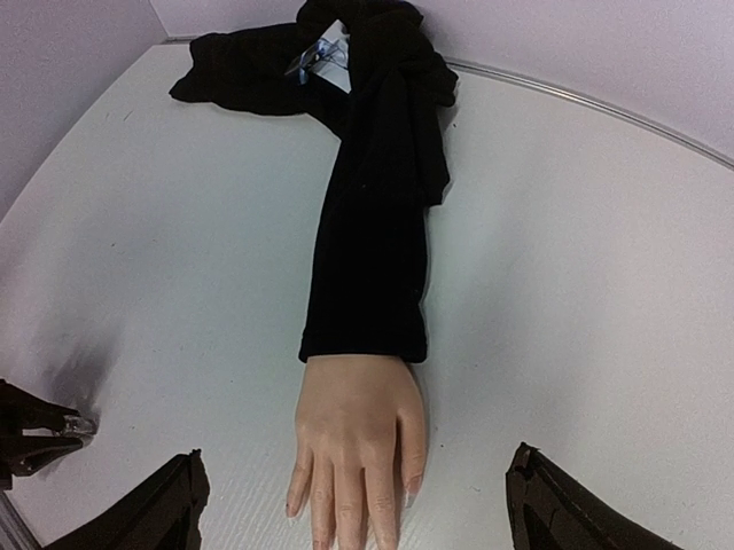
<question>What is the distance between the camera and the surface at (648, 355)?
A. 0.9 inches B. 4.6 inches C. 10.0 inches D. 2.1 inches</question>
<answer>C</answer>
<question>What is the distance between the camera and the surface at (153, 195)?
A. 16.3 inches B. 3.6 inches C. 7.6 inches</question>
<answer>A</answer>
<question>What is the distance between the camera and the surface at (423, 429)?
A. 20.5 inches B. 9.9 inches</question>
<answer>B</answer>
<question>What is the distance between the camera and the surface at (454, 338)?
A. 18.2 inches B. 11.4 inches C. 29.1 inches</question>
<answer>B</answer>
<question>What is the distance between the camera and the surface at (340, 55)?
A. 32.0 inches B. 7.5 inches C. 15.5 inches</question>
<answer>C</answer>
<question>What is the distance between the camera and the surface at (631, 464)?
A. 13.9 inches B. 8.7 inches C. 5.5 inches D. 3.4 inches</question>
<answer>B</answer>
